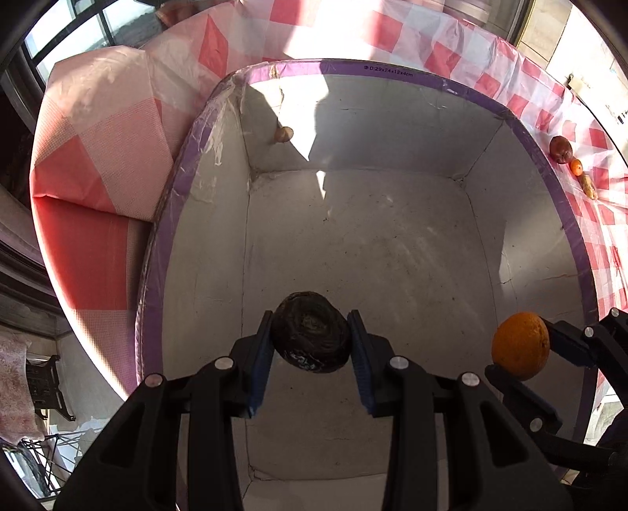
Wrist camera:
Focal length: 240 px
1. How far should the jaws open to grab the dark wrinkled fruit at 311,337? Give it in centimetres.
That'd be about 4.1 cm.
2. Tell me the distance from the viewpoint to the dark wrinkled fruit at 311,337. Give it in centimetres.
Its depth is about 10.1 cm.
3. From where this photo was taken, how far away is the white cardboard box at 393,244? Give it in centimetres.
Its depth is about 21.1 cm.
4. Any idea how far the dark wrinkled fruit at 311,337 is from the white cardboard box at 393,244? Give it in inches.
Around 5.5 in.
